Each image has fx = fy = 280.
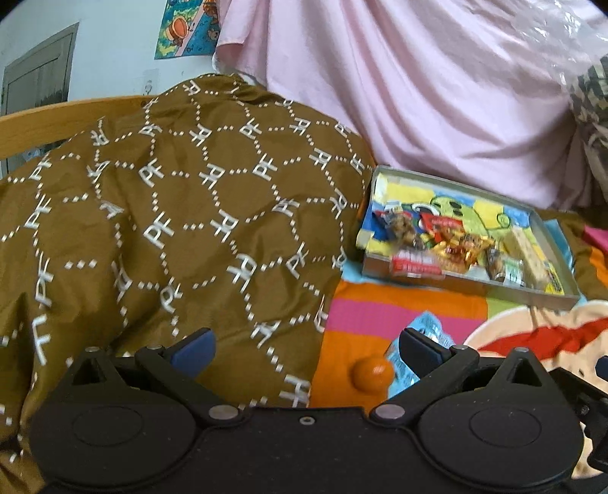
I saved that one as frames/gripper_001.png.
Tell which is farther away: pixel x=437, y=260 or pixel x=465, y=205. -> pixel x=465, y=205
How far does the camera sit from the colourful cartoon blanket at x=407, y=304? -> 308 mm
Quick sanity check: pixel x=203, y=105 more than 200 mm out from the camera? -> yes
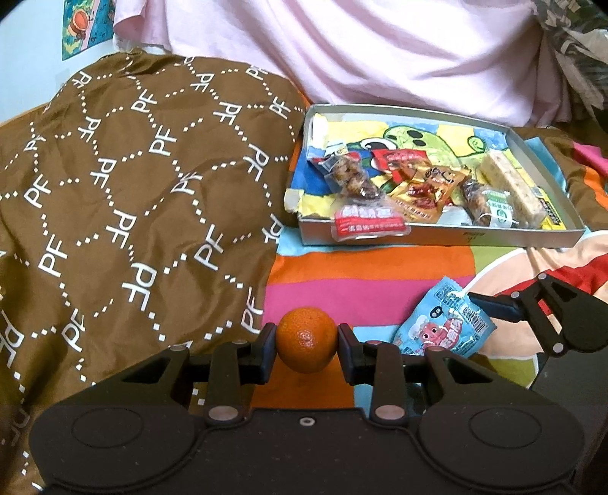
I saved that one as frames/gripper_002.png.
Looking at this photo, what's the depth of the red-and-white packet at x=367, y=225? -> 227 mm
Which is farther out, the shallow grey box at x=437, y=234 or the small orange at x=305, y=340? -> the shallow grey box
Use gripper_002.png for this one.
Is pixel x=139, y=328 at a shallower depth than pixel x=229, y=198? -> yes
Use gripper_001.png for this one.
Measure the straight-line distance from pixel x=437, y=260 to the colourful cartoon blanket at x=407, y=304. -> 66 mm
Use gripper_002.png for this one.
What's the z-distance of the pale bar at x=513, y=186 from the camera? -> 257 mm
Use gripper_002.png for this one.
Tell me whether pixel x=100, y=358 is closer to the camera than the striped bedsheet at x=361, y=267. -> yes
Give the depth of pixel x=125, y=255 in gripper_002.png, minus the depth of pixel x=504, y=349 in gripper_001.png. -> -79 mm
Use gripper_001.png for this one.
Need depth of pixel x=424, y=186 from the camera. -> 486 mm
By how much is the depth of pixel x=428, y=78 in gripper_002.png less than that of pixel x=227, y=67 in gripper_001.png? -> 138 mm
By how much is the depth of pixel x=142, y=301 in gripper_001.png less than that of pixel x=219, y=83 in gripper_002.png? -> 79 mm
